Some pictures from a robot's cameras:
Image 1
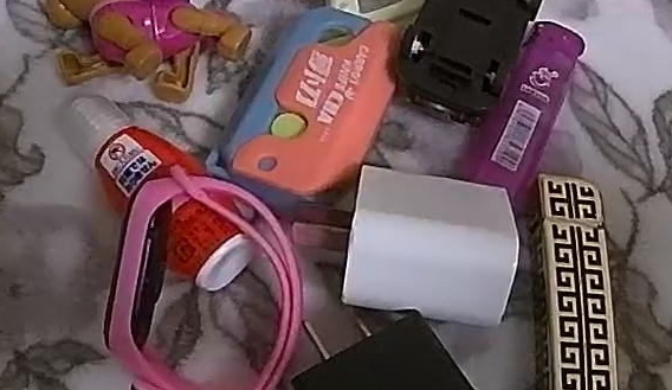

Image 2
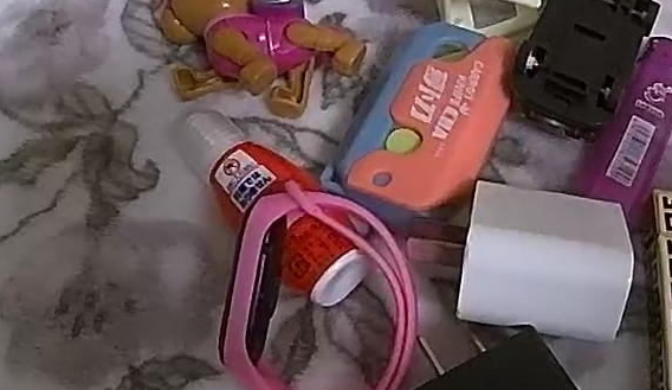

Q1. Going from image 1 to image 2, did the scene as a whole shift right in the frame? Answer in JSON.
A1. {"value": "yes"}

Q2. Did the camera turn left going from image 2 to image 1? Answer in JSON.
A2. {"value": "no"}

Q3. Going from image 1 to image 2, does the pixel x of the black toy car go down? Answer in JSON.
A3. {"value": "no"}

